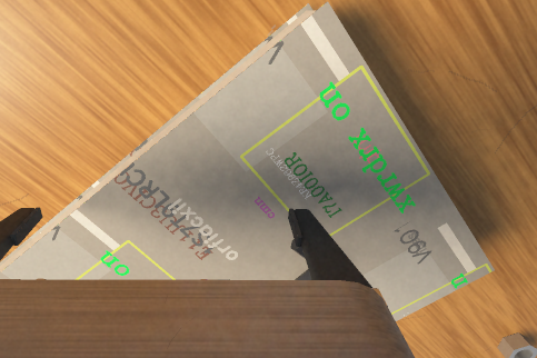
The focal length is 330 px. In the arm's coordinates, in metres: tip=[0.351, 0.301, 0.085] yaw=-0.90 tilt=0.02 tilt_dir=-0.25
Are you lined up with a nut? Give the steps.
Nut: pixel (517, 349)
Spot straight below the gripper: (169, 197)
Offset right in the image ≈ 0.196 m
Offset up in the image ≈ -0.115 m
Image right, in the arm's axes = (cos(yaw), sin(yaw)) = (cos(-0.90), sin(-0.90)) = (0.622, -0.783)
Image up, in the arm's axes = (-sin(yaw), cos(yaw)) = (0.783, 0.622)
Move = offset right · image right + offset up · image up = 0.196 · (0.622, -0.783) + (-0.115) · (0.783, 0.622) = (0.032, -0.225) m
Target = tip + move = (0.351, 0.301) + (0.032, -0.225) = (0.383, 0.076) m
Distance to move = √(0.032² + (-0.225)²) = 0.227 m
Lined up (within 0.02 m)? 0.227 ≥ 0.02, so no
